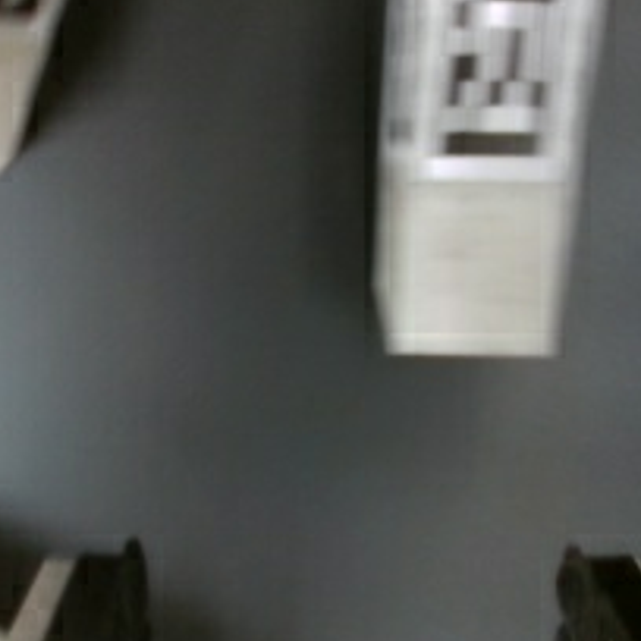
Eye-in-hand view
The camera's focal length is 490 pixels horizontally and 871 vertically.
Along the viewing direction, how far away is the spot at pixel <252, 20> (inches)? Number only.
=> 5
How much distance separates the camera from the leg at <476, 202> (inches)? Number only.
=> 4
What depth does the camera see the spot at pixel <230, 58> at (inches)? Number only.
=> 5
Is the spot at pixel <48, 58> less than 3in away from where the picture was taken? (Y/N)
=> N
